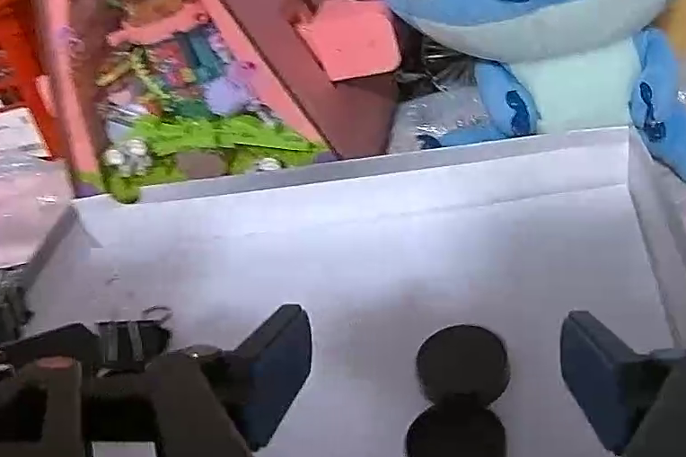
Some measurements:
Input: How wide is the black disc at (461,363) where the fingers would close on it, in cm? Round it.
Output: To fit around the black disc at (461,363), the fingers should spread 3 centimeters.
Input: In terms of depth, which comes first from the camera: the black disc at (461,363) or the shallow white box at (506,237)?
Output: Between the black disc at (461,363) and the shallow white box at (506,237), the one closer to the camera is the black disc.
